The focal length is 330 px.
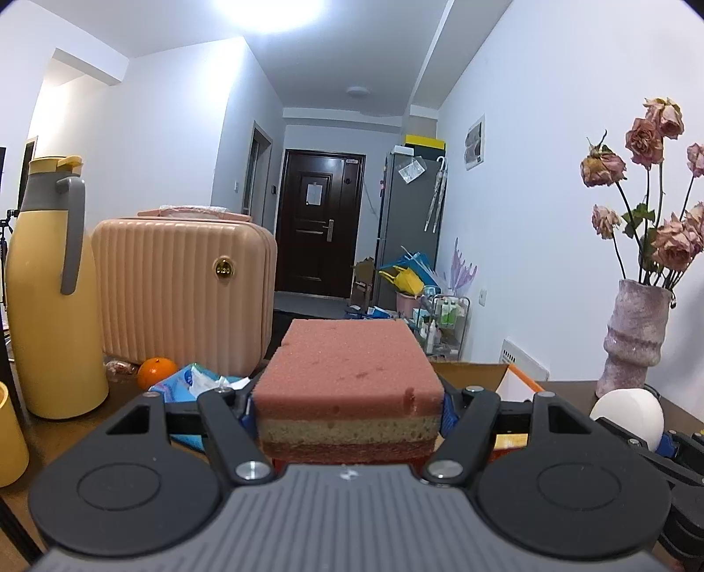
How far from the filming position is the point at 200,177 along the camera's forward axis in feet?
7.85

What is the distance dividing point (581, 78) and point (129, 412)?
1.45 metres

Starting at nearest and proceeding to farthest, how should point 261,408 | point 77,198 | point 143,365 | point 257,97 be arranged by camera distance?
point 261,408
point 77,198
point 143,365
point 257,97

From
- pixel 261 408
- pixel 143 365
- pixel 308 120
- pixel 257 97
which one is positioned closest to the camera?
pixel 261 408

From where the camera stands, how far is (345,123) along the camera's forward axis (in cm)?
420.9

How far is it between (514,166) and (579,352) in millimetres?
1043

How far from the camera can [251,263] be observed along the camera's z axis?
419mm

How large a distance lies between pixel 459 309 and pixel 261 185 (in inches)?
113.41

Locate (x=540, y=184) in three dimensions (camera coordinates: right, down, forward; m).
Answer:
(0.829, -0.478, 1.208)

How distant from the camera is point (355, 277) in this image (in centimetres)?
447.2

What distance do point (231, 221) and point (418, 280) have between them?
2.23m

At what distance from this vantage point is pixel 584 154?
879 millimetres

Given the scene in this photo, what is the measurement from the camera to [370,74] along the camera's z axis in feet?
9.58

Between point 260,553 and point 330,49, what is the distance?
3.36 metres

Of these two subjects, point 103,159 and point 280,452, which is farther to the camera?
point 103,159

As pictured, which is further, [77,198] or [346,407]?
[77,198]

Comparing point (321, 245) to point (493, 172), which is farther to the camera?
point (321, 245)

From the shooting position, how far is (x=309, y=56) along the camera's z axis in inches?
103.59

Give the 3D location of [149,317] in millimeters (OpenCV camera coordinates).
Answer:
(-295, 33, 418)

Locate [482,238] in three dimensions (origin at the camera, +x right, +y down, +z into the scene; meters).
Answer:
(0.815, -0.344, 1.917)

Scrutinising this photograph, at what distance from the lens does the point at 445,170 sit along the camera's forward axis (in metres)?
2.80

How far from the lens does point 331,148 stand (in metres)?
4.37

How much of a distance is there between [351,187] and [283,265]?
1.49m
